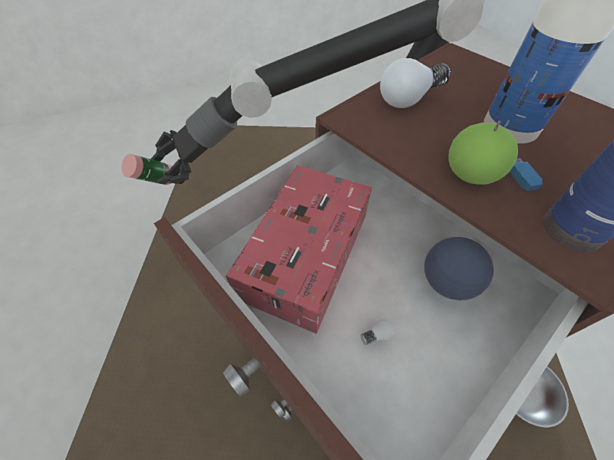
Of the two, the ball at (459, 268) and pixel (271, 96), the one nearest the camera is the ball at (459, 268).
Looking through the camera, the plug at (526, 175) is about 34 cm away.
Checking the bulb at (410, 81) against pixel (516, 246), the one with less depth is pixel (516, 246).
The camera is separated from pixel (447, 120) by 41 cm.
